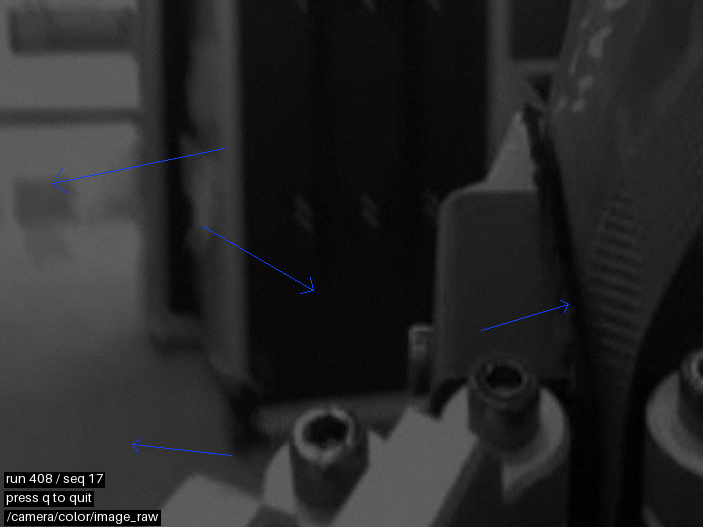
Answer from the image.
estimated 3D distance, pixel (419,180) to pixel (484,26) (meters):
0.24
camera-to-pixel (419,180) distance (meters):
1.56
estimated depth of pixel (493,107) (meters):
1.56
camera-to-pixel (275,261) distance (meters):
1.53
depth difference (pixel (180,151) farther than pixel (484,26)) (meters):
0.45
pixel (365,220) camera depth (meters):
1.55
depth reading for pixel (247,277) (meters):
1.53
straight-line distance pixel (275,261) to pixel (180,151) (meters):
0.54
